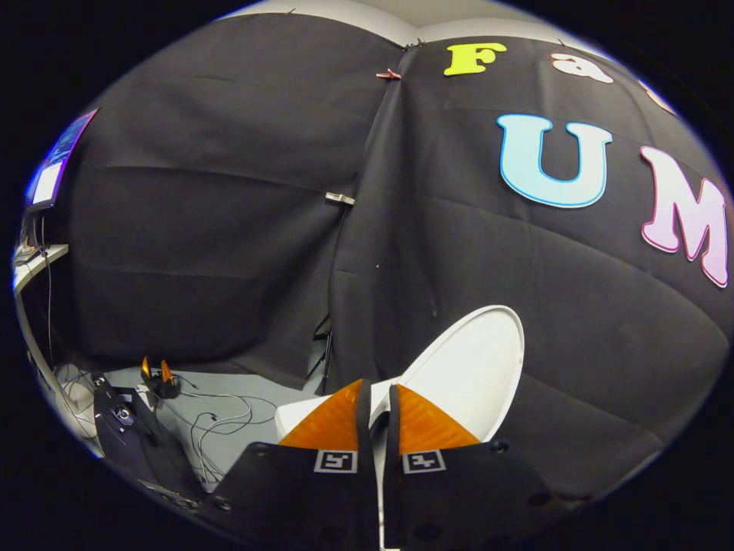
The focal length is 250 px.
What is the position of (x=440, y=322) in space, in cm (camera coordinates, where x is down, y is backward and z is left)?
(16.2, -71.9, -22.1)

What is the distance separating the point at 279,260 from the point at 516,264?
740 mm

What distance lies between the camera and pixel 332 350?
108.4 centimetres

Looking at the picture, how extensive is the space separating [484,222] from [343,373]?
91.2 cm

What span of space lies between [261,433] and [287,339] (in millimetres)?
491

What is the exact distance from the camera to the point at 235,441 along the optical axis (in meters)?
0.65

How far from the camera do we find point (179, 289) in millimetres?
681

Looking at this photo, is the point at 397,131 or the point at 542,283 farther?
the point at 397,131

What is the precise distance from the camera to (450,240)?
0.70 metres

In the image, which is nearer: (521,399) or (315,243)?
(521,399)

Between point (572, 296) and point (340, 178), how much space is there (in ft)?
2.71

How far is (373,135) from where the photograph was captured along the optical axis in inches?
32.87

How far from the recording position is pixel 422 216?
0.78m

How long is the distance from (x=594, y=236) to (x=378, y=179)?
2.428 ft

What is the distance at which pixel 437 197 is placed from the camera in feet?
2.40

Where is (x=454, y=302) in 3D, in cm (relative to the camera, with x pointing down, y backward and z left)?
(8.8, -68.3, -25.0)

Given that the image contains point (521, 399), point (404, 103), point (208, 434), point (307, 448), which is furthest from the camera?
point (404, 103)

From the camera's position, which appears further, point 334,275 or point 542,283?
point 334,275

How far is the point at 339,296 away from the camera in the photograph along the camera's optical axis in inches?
38.55

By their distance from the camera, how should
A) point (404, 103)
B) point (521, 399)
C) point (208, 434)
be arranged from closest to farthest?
point (521, 399)
point (208, 434)
point (404, 103)

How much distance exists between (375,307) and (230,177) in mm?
739

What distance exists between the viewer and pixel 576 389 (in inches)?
15.03

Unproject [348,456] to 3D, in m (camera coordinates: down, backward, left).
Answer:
(0.070, -0.064, 0.008)
